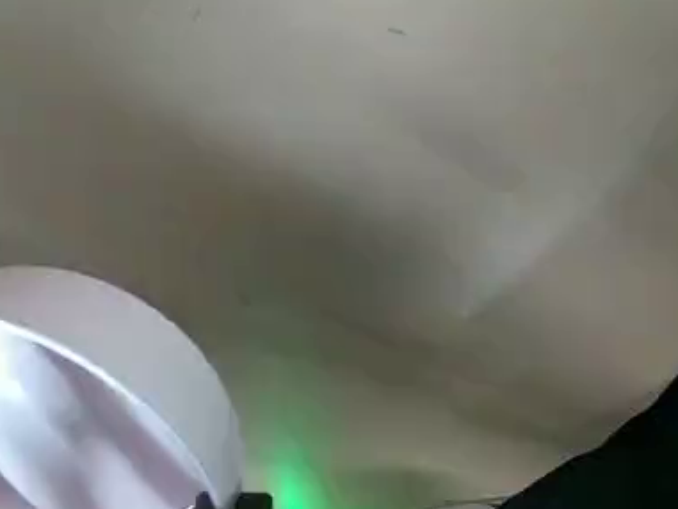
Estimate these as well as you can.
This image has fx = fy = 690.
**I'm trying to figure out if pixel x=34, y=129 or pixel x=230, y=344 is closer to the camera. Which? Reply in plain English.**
In the comparison between pixel x=34, y=129 and pixel x=230, y=344, the closer to the camera is pixel x=34, y=129.

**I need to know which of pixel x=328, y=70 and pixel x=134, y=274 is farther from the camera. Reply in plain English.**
Of pixel x=328, y=70 and pixel x=134, y=274, the one farther from the camera is pixel x=134, y=274.

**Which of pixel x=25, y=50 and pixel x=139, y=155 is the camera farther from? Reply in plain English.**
Comparing pixel x=25, y=50 with pixel x=139, y=155, the object at greater depth is pixel x=139, y=155.

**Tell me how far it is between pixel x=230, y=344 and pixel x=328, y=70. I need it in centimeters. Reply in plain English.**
Taking depth into account, pixel x=230, y=344 and pixel x=328, y=70 are 22.6 cm apart.

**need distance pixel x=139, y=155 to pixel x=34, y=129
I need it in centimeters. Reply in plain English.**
The distance separating pixel x=139, y=155 and pixel x=34, y=129 is roughly 5.7 cm.

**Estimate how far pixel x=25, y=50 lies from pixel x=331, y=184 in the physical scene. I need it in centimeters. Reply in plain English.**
The direct distance between pixel x=331, y=184 and pixel x=25, y=50 works out to 18.9 cm.

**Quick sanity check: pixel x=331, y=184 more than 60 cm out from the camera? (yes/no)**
No.

